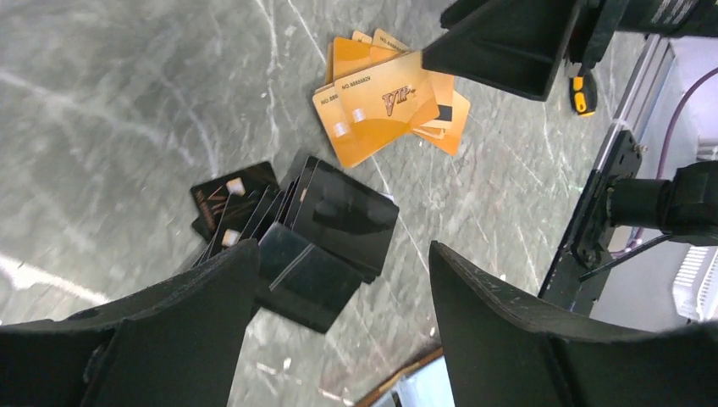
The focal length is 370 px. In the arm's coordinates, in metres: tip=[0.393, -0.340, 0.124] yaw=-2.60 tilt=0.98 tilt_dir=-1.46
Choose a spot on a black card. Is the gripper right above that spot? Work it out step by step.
Black card: at (252, 178)
Going straight down, the gripper lands at: (268, 228)
Gap right in the image ~ -0.006 m
Gap up in the image ~ 0.032 m
Image right, in the arm's axes = (cos(yaw), sin(yaw)) = (cos(-2.60), sin(-2.60)) = (-0.857, -0.516)
Image up, in the arm's axes = (-sin(yaw), cos(yaw)) = (0.516, -0.857)
Move = gap right * image right + gap up * image up = -0.006 * (-0.857, -0.516) + 0.032 * (0.516, -0.857) = (0.022, -0.024) m
New position = tip + move = (0.393, -0.340) + (0.022, -0.024) = (0.415, -0.364) m
Length of the move = sqrt(0.022**2 + (-0.024)**2) = 0.033 m
Lined up (within 0.02 m)? 0.033 >= 0.02, so no
